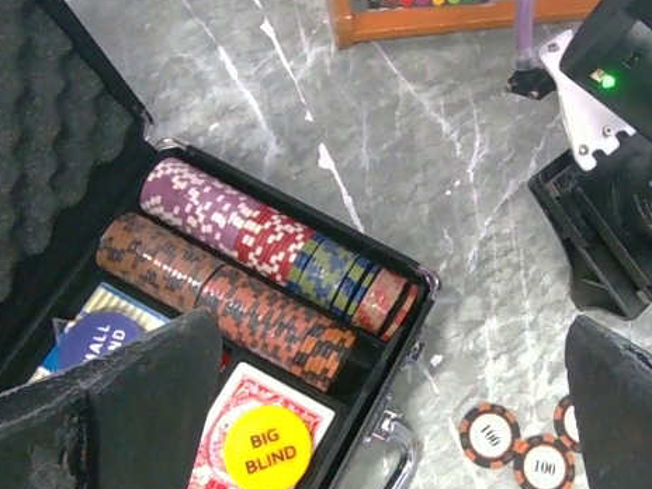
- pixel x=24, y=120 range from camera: 0.345 meters
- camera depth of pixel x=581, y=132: 0.313 meters
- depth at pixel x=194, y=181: 0.389 meters
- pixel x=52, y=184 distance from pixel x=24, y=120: 0.045 meters
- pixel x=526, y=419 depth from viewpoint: 0.380 meters
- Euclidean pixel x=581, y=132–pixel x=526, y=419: 0.188 meters
